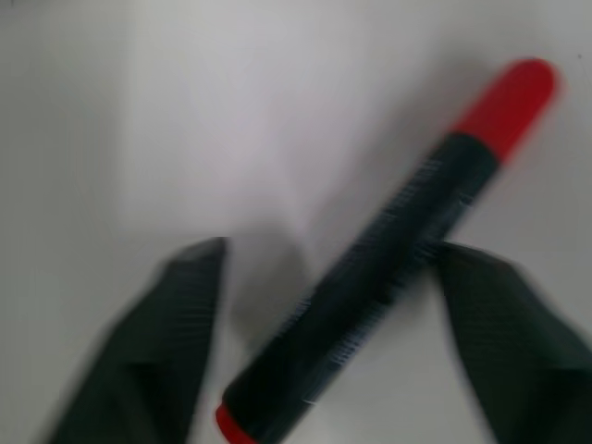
- Need depth of the red marker at (399, 244) from the camera.
(A) 0.06 m (B) 0.09 m (C) 0.13 m
- B
- Estimate depth: the point at (410, 223).
(A) 0.09 m (B) 0.14 m
- A
- Give the depth of the point at (343, 305) relative to the camera.
(A) 0.04 m (B) 0.03 m (C) 0.06 m (D) 0.09 m
- D
- which is deeper the point at (332, 377) or the point at (573, 343)
(A) the point at (332, 377) (B) the point at (573, 343)
- A
- So how far away from us is the point at (346, 280) in this picture?
(A) 0.09 m (B) 0.13 m
- A
